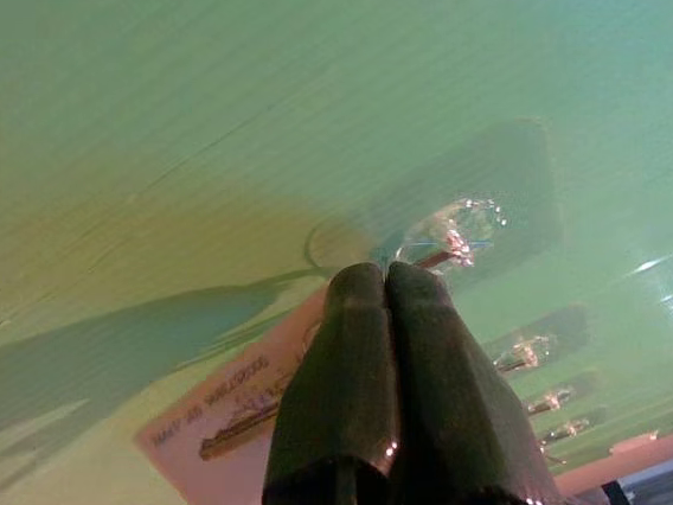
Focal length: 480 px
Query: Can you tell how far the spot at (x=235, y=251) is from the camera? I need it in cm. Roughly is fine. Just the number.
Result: 10
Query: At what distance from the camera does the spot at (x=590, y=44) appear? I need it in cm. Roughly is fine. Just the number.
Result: 8
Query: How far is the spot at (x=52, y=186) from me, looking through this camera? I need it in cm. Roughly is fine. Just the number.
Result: 8
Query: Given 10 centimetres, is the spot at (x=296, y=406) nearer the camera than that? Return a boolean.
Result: True
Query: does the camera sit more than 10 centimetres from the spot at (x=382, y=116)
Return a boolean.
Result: False
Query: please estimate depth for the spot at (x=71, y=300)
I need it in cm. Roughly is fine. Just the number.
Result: 10
